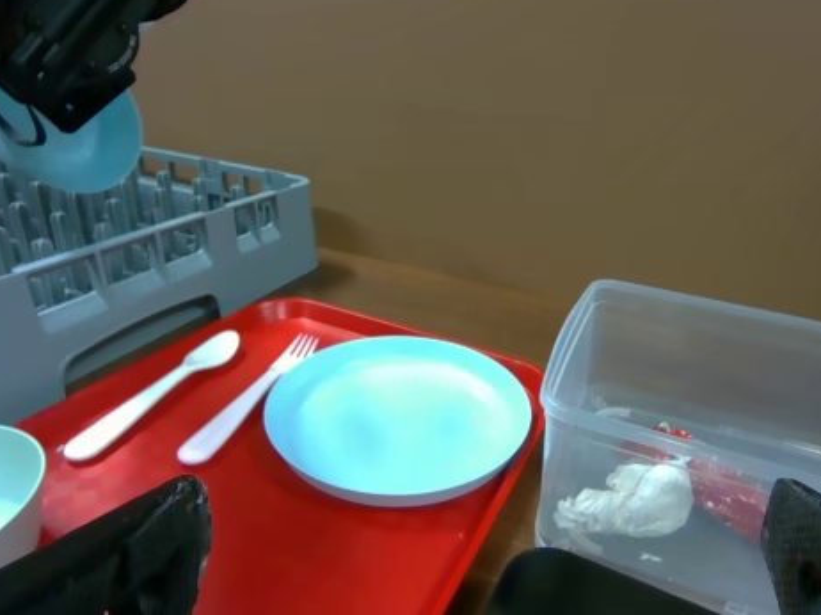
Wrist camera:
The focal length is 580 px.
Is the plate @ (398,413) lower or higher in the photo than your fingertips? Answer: In the photo, the plate @ (398,413) appears higher than the fingertips.
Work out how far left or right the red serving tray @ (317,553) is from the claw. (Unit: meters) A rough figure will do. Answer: Maybe 0.09 metres left.
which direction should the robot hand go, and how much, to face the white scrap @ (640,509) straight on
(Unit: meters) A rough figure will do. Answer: Approximately 0.07 metres right and 0.14 metres down.
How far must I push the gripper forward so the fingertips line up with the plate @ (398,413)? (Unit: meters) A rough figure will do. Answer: 0.27 metres ahead.
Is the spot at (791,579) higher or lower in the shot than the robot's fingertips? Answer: The spot at (791,579) is lower in the shot.
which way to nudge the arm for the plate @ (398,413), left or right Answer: I'd say left.
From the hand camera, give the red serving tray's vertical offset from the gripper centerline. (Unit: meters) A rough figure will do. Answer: Should be 0.18 metres down.
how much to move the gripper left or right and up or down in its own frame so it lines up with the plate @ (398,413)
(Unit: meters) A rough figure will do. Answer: Move 0.07 metres left and 0.18 metres down.
